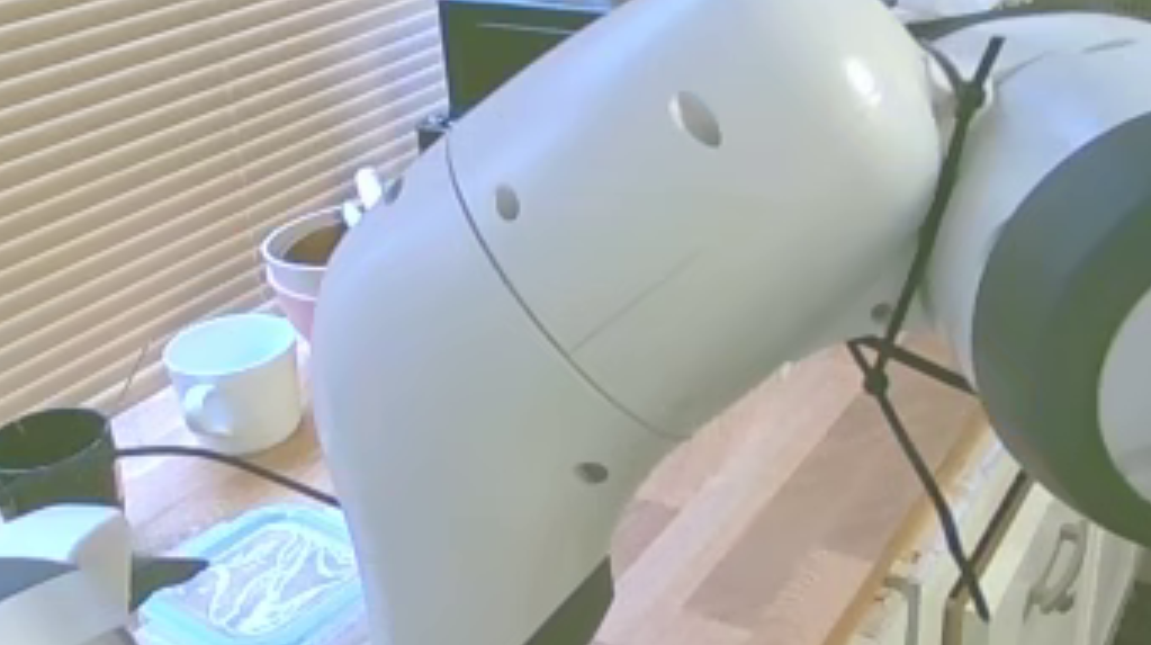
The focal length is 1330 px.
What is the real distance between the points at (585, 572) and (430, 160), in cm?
11.9
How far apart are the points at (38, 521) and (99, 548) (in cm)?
3.4
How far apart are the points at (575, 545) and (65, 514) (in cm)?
33.8
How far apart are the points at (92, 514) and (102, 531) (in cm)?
1.4
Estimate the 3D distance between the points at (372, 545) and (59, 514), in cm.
30.7
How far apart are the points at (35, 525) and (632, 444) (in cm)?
36.1
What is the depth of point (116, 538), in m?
0.627
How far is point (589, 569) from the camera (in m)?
0.367
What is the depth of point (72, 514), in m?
0.596
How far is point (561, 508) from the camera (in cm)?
34.2
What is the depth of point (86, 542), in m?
0.587
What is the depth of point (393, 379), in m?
0.331
